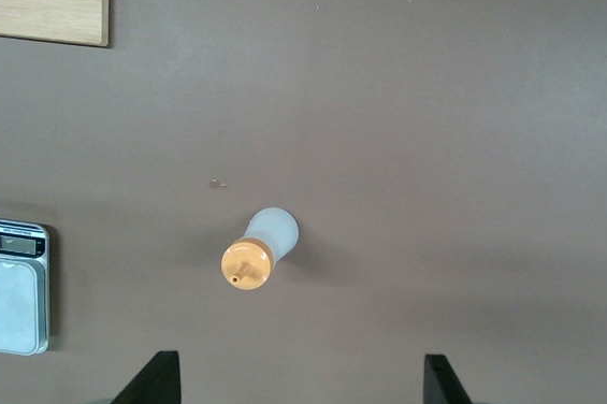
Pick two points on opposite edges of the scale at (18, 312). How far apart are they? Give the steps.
True size ≈ 19.8 cm
Edges: (17, 221), (17, 354)
Apparent size = 354 - 221 = 133 px
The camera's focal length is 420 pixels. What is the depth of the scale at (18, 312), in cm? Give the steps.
Distance from the camera = focal length · true size / apparent size = 420 · 19.8 / 133 = 62.5 cm
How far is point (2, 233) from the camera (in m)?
0.594
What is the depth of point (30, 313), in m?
0.599
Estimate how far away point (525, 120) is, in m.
0.551
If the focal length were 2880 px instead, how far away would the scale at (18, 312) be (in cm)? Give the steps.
Distance from the camera = focal length · true size / apparent size = 2880 · 19.8 / 133 = 428.8 cm
